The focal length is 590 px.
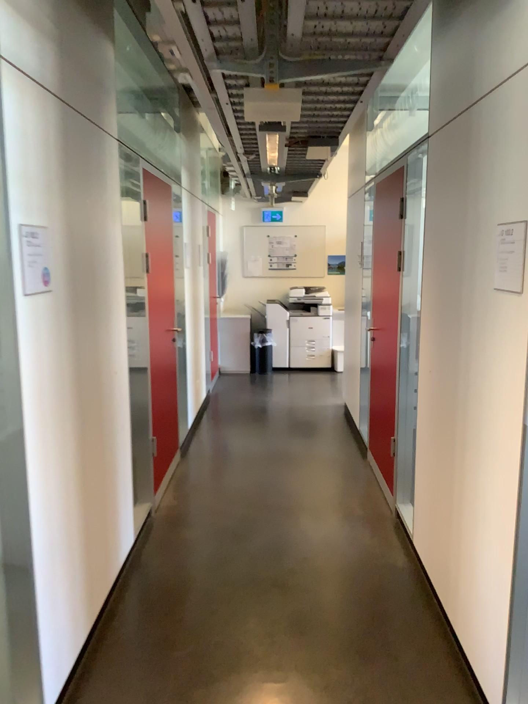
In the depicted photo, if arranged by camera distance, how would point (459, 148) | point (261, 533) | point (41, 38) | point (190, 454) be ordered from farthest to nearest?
point (190, 454) → point (261, 533) → point (459, 148) → point (41, 38)

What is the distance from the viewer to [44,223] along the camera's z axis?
190 centimetres

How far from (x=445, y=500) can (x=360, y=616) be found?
2.13 ft

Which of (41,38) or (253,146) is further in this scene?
(253,146)

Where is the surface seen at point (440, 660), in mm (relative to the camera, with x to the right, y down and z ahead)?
(704, 1255, 2338)

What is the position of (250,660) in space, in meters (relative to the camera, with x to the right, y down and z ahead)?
(-0.05, 1.26, 2.35)

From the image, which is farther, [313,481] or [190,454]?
[190,454]

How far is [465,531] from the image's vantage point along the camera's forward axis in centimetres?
226

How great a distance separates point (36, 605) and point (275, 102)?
2228 mm

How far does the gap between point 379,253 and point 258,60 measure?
5.62ft

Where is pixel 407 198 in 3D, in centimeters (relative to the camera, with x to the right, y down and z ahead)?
(80, -81, 326)

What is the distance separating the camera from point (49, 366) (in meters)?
1.98

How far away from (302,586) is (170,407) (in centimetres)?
141

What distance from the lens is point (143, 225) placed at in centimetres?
342

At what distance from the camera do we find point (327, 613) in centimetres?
264

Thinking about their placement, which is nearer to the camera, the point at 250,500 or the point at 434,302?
the point at 434,302

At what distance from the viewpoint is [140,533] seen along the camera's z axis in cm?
334

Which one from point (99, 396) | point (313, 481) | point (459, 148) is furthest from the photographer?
point (313, 481)

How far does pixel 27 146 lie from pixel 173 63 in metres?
0.79

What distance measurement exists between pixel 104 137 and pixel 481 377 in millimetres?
1865

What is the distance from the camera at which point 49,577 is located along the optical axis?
1.95 m

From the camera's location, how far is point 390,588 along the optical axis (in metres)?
2.82

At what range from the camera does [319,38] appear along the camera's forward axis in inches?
79.0
